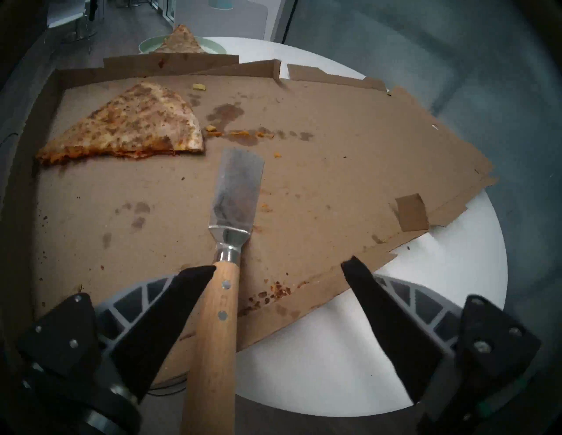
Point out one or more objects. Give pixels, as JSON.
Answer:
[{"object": "spatula", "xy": [236, 194]}]

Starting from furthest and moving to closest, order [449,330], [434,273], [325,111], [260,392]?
[325,111] > [434,273] > [260,392] > [449,330]

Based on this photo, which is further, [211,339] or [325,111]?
[325,111]

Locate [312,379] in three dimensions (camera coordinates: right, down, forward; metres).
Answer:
(0.028, 0.135, 0.157)

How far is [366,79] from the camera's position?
0.606 m

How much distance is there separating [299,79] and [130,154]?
424 mm

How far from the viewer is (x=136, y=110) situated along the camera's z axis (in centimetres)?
24.9

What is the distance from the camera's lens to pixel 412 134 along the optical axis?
0.491 metres

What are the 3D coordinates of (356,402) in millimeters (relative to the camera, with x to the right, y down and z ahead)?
(67, 161, 153)

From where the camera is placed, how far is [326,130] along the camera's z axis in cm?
37.6

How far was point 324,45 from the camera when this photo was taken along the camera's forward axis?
0.950 metres

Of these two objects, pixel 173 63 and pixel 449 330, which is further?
pixel 173 63

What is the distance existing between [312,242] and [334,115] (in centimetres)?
30.9

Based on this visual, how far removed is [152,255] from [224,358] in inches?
4.55

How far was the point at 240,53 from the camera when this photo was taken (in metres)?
0.500

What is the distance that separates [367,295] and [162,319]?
0.084 m

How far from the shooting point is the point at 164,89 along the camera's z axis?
0.939ft

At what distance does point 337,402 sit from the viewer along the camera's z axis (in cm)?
15.0
